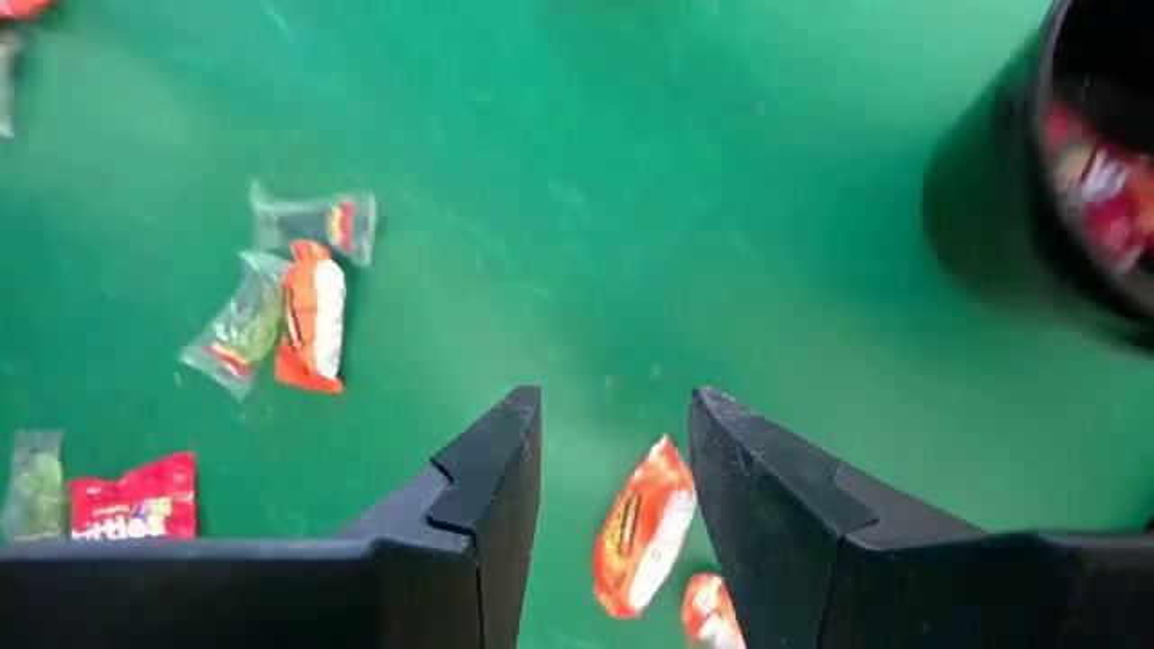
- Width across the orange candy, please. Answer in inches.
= 1.5
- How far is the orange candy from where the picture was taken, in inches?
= 10.7
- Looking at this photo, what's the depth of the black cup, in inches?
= 9.4
